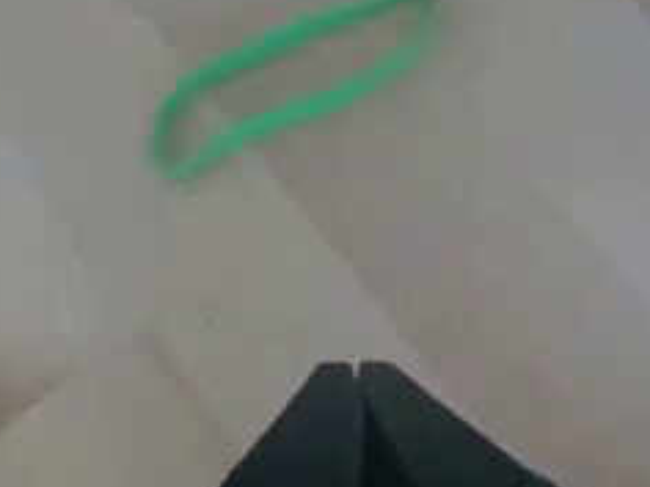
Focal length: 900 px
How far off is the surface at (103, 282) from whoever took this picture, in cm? ~22 centimeters
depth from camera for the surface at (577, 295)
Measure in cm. ~21 centimeters
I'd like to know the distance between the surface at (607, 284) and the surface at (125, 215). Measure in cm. ~12 centimeters
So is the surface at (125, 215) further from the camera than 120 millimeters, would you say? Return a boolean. True
